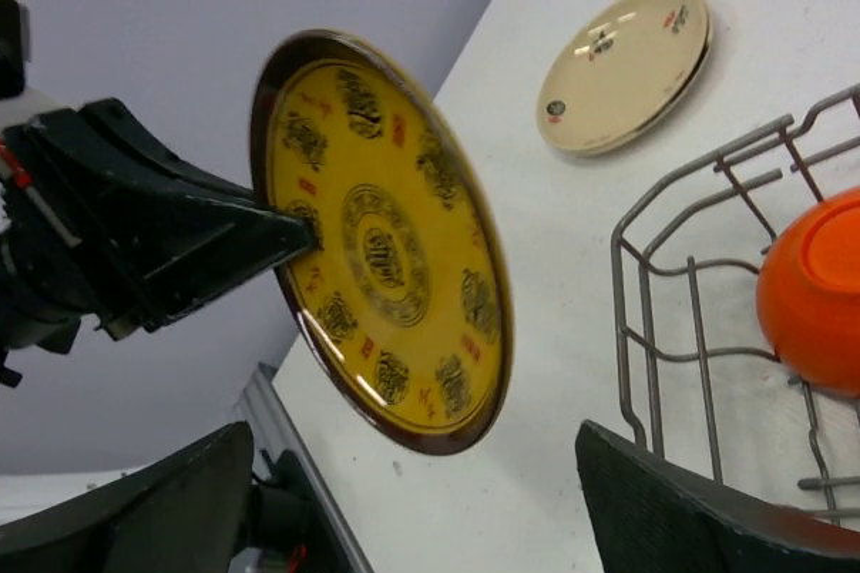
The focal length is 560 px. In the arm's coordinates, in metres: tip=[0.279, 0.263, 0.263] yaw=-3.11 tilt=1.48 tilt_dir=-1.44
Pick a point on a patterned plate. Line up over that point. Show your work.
Patterned plate: at (399, 302)
Going straight down, the gripper lands at: (752, 556)
Offset right in the image ≈ -0.030 m
Offset up in the image ≈ 0.065 m
Image right, in the arm's axes = (cos(yaw), sin(yaw)) = (cos(-3.11), sin(-3.11)) = (-1.000, -0.032)
Image up, in the arm's axes = (-sin(yaw), cos(yaw)) = (0.032, -1.000)
Move = offset right * image right + offset up * image up = -0.030 * (-1.000, -0.032) + 0.065 * (0.032, -1.000) = (0.032, -0.064) m
Goal = tip + move = (0.279, 0.263) + (0.032, -0.064) = (0.311, 0.199) m
Distance to move = sqrt(0.032^2 + (-0.064)^2) = 0.072 m
Lined up before the move (within 0.02 m)? 0.072 >= 0.02, so no
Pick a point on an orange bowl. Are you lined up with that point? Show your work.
Orange bowl: at (808, 291)
Going straight down, the gripper lands at: (752, 556)
Offset right in the image ≈ 0.076 m
Offset up in the image ≈ 0.098 m
Image right, in the arm's axes = (cos(yaw), sin(yaw)) = (cos(-3.11), sin(-3.11)) = (-1.000, -0.032)
Image up, in the arm's axes = (-sin(yaw), cos(yaw)) = (0.032, -1.000)
Move = offset right * image right + offset up * image up = 0.076 * (-1.000, -0.032) + 0.098 * (0.032, -1.000) = (-0.073, -0.100) m
Goal = tip + move = (0.279, 0.263) + (-0.073, -0.100) = (0.206, 0.163) m
Distance to move = sqrt((-0.073)^2 + (-0.100)^2) = 0.124 m
Lined up (within 0.02 m)? 0.124 >= 0.02, so no
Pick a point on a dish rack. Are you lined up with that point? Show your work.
Dish rack: at (756, 150)
Going straight down, the gripper lands at: (752, 556)
Offset right in the image ≈ 0.084 m
Offset up in the image ≈ 0.172 m
Image right, in the arm's axes = (cos(yaw), sin(yaw)) = (cos(-3.11), sin(-3.11)) = (-1.000, -0.032)
Image up, in the arm's axes = (-sin(yaw), cos(yaw)) = (0.032, -1.000)
Move = offset right * image right + offset up * image up = 0.084 * (-1.000, -0.032) + 0.172 * (0.032, -1.000) = (-0.078, -0.175) m
Goal = tip + move = (0.279, 0.263) + (-0.078, -0.175) = (0.201, 0.088) m
Distance to move = sqrt((-0.078)^2 + (-0.175)^2) = 0.192 m
Lined up (within 0.02 m)? 0.192 >= 0.02, so no
